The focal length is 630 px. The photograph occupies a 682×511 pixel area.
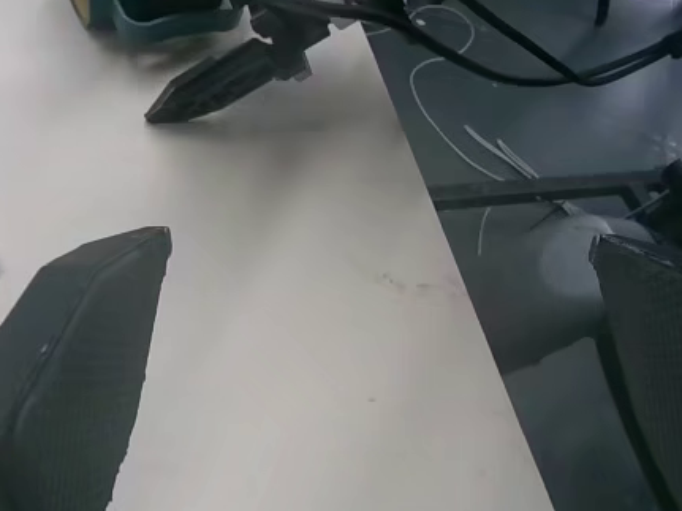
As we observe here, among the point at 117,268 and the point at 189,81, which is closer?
the point at 117,268

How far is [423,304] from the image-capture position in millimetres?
276

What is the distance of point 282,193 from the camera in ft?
0.952

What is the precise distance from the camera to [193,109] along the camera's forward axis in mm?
296

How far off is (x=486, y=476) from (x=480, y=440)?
0.014 m

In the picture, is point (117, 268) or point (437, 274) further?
point (437, 274)

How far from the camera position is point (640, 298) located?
0.290ft

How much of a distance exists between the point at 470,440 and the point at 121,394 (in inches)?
7.53

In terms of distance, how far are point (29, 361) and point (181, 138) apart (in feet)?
0.799

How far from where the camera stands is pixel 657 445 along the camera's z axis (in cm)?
8.4

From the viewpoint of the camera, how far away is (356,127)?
0.324 meters

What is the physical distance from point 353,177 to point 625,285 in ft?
0.719

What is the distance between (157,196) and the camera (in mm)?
272

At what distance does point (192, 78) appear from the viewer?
0.946ft

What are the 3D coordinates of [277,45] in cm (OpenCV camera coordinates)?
(-2.9, -9.8, 28.4)

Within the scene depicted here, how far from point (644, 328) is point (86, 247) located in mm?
78

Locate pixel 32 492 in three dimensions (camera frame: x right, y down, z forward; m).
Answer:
(-0.030, 0.023, 0.062)

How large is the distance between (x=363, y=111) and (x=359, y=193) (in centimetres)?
5.7

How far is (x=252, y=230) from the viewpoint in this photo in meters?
0.277

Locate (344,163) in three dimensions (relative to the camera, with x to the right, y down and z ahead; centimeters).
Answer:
(0.2, -4.6, 30.9)
